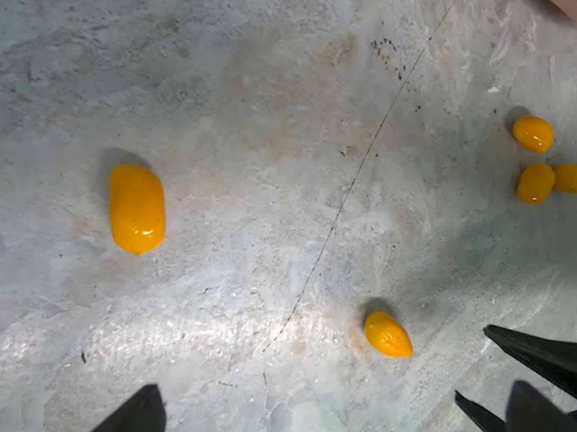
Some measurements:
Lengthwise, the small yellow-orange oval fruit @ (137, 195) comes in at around 4.0 cm.
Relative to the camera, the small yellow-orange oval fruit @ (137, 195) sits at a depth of 16.8 cm.
